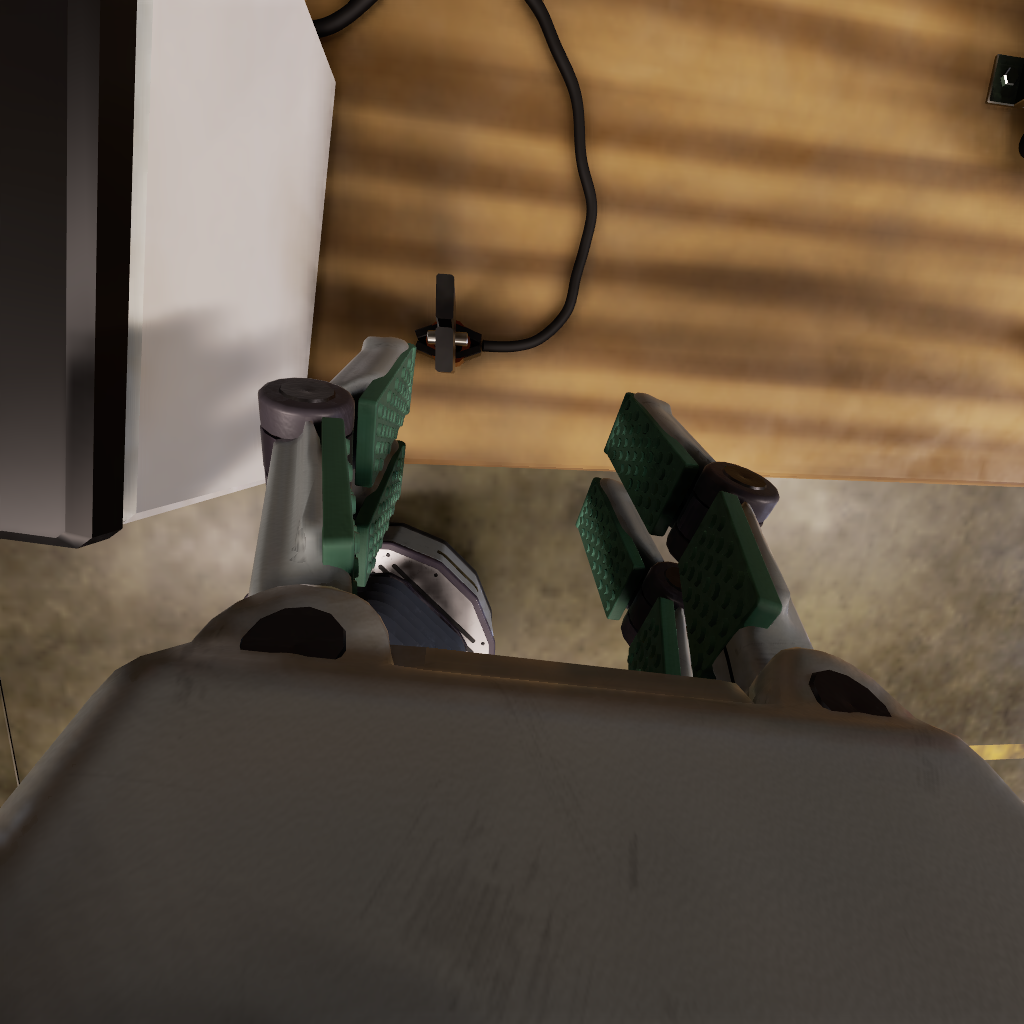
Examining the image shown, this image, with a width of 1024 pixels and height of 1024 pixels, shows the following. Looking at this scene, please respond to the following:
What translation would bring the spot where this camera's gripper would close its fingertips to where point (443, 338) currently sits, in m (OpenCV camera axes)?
(-0.034, -0.078, 0.102)

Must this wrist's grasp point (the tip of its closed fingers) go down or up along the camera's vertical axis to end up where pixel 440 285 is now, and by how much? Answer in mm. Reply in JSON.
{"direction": "up", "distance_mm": 103}

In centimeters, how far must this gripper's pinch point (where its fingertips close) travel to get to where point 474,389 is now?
19.2

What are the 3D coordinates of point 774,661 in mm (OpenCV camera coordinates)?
(30, 17, 50)

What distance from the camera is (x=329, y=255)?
280 mm

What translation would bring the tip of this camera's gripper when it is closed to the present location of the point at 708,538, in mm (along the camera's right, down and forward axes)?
(38, 17, -45)

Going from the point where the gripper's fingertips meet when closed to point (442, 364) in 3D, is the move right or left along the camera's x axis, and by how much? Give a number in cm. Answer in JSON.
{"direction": "left", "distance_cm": 3.6}

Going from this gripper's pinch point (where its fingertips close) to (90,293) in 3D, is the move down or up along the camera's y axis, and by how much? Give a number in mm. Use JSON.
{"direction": "up", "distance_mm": 47}

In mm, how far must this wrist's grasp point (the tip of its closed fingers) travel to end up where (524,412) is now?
192

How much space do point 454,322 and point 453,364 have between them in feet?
0.078

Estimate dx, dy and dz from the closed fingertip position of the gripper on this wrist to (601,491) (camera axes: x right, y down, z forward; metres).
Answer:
(0.030, 0.006, 0.013)

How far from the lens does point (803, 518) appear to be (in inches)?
51.90

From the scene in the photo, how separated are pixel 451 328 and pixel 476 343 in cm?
6.1

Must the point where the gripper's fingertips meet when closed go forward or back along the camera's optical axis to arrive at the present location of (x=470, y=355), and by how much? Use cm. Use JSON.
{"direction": "forward", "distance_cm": 15.3}

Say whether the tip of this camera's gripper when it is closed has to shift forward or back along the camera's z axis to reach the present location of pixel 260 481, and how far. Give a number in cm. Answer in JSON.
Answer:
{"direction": "forward", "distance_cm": 11.9}

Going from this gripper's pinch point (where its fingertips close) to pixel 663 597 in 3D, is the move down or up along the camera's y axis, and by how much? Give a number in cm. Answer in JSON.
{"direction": "down", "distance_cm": 3.3}

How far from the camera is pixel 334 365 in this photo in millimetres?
293

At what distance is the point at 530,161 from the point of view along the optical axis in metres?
0.281

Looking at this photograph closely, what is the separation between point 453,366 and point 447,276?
0.146 feet

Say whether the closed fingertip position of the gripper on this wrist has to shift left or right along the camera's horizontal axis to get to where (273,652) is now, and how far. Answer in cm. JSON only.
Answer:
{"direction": "left", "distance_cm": 1.8}
